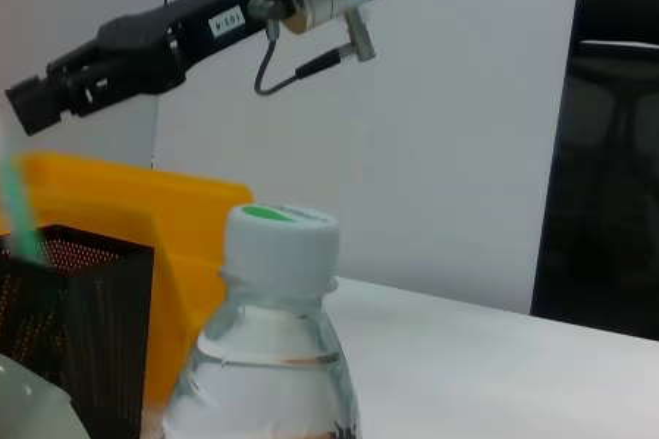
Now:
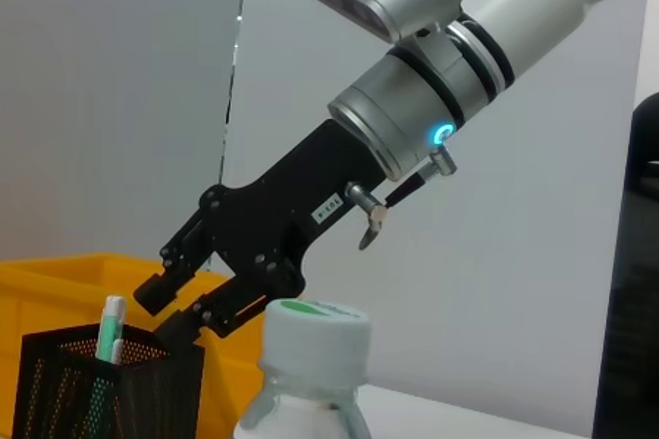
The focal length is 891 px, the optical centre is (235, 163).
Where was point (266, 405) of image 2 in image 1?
[230, 316]
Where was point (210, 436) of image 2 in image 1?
[162, 335]
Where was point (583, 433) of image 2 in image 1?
[523, 310]
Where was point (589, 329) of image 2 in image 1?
[529, 210]
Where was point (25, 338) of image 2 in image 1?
out of view
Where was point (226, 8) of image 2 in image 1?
out of view
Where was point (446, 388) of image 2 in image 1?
[390, 272]
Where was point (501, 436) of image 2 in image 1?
[444, 317]
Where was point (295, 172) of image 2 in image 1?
moved
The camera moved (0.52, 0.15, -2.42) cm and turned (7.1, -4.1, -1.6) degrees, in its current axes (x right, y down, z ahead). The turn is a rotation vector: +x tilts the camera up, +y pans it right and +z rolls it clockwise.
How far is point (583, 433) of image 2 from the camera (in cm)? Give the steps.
Same point in image 1: (523, 310)
Lens distortion: small
Corrected for the turn = (523, 310) rotated by (-7.1, 4.1, 1.6) degrees = (599, 442)
Disparity in x = 599 - 583 = 16 px
Pixels from centre = 599 - 235 = 364 px
Depth = (focal length × move right - pixels from centre × move ahead) / disparity = (891 × 0.52 - 364 × (-2.42)) / 16 = (463.32 - (-880.88)) / 16 = 1344.2 / 16 = 84.0 cm
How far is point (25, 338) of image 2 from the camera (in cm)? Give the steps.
Same point in image 1: out of view, so can't triangulate
Depth ≈ 47.5 cm
